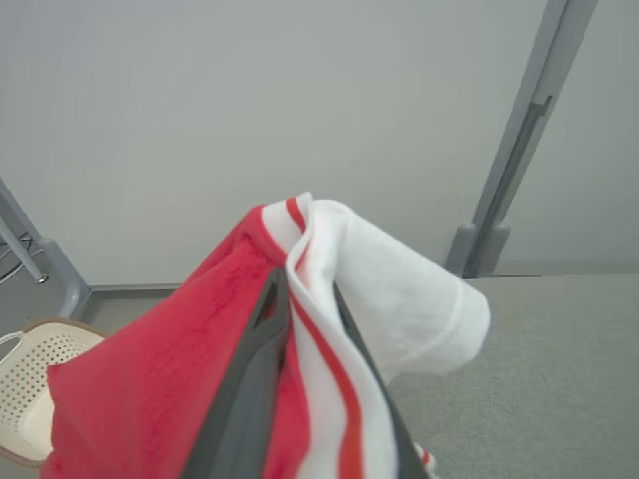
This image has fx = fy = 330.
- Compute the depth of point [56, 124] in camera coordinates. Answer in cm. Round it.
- 53 cm
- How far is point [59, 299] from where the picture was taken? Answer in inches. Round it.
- 35 in
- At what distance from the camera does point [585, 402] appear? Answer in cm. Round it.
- 29 cm
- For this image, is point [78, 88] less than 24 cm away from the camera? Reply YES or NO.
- NO
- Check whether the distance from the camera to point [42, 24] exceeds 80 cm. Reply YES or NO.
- NO
